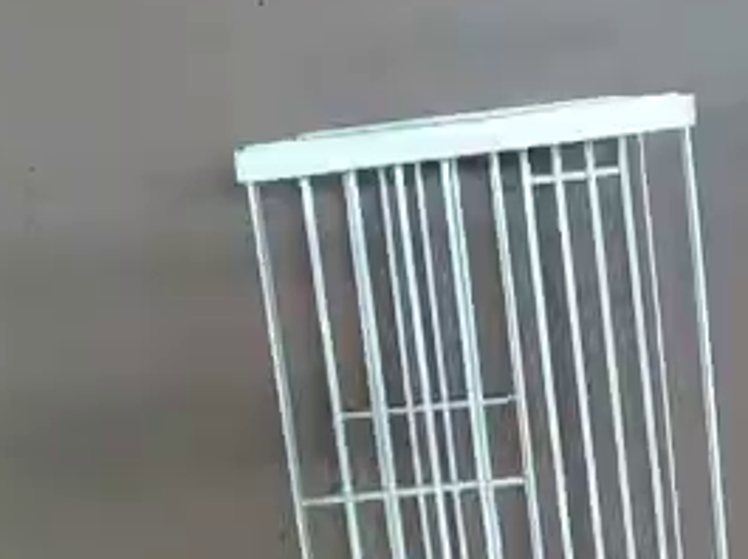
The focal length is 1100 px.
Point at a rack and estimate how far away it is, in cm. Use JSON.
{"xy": [489, 489], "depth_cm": 60.0}
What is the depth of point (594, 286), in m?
0.599
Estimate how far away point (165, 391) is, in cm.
60.9
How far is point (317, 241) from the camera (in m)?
0.588
